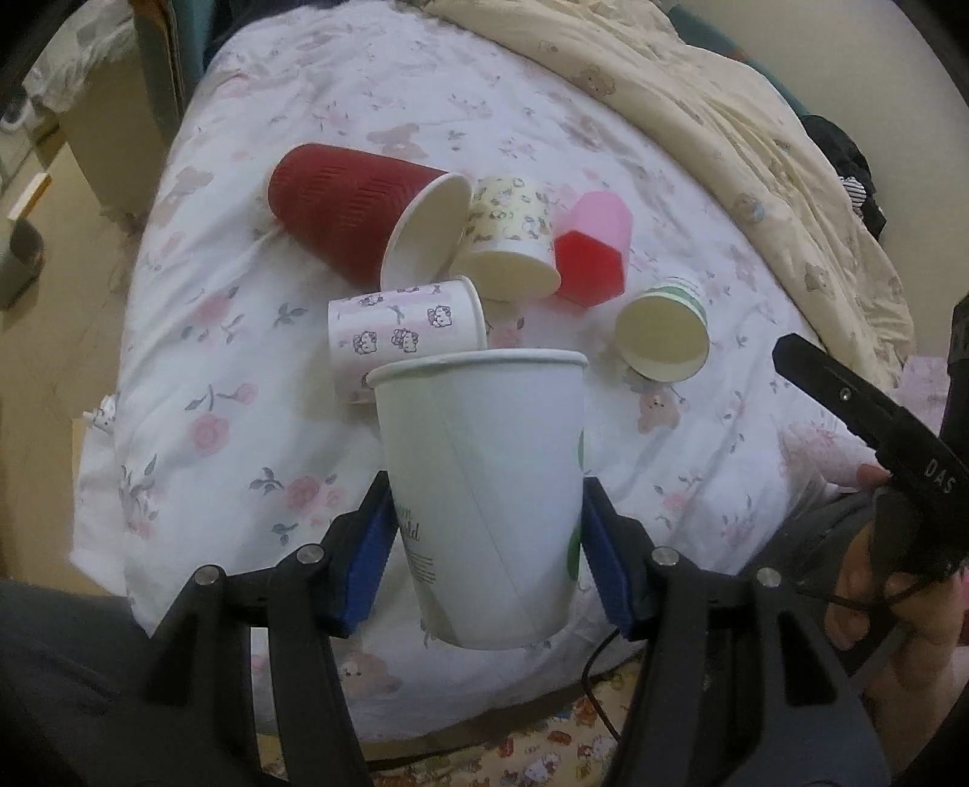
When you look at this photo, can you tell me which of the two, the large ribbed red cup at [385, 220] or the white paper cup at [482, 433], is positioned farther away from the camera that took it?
large ribbed red cup
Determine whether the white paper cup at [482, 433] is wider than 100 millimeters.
no
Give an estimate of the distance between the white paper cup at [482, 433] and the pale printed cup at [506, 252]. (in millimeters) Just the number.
146
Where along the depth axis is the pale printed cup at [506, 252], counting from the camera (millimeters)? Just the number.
201
